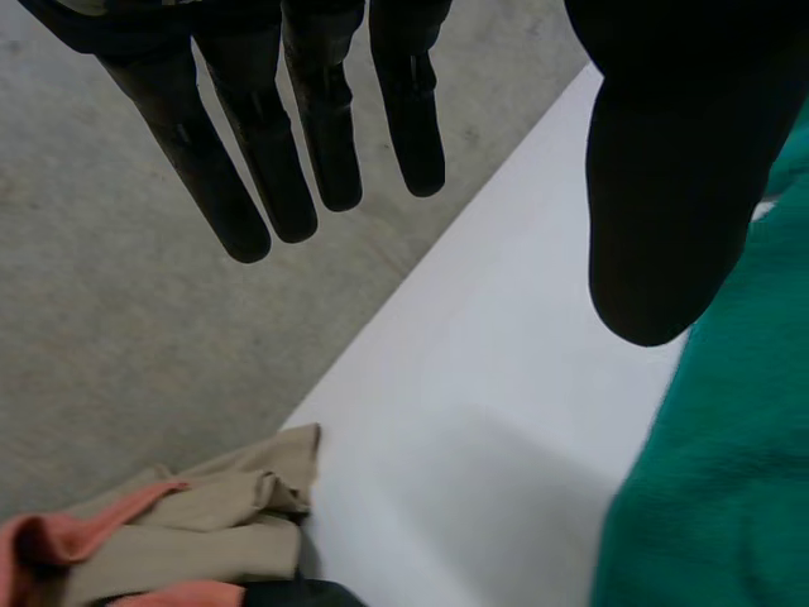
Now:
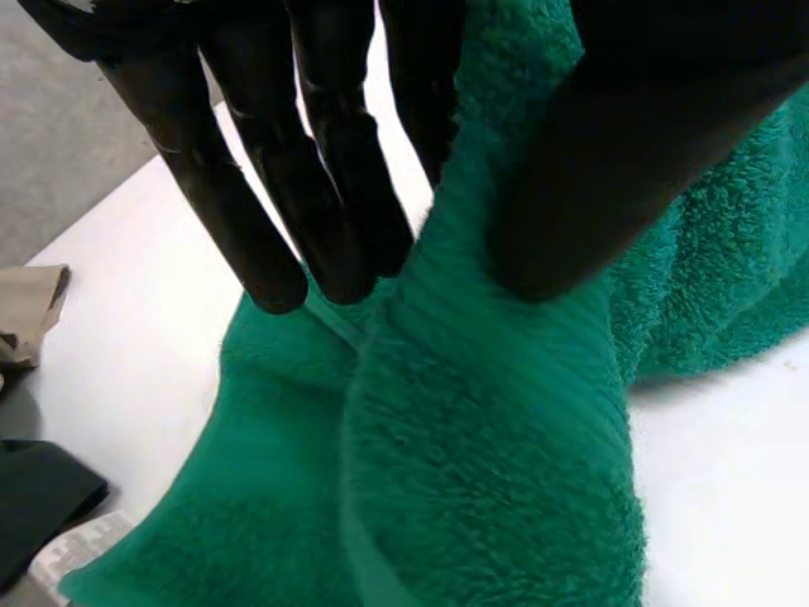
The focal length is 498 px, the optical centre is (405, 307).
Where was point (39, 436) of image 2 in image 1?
[323, 576]
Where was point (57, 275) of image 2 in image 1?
[312, 432]
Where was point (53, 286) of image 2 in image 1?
[311, 441]
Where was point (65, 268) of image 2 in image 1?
[317, 426]
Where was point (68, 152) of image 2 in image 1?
[311, 332]
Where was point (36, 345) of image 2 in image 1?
[306, 496]
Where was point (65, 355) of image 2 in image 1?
[329, 505]
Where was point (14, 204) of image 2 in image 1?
[278, 377]
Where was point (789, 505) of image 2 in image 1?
out of view
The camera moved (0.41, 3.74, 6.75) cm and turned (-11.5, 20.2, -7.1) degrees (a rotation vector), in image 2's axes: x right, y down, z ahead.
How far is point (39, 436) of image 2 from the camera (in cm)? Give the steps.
Match in image 1: (323, 576)
Lens distortion: small
Without the rotation = (323, 576) rotated by (11.5, -20.2, 7.1) degrees = (109, 461)
Shift in x = 109 - 39 = 70 px
Pixels from centre = 109 - 405 = -296 px
Depth = (focal length * move right - pixels from centre * move ahead) / shift = (498 * 0.41 - (-296) * 6.75) / 70 = (204.18 - (-1998)) / 70 = 2202.18 / 70 = 31.5 cm
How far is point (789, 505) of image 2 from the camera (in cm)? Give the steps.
Match in image 1: out of view, so can't triangulate
Depth by eye ~ 16.7 cm
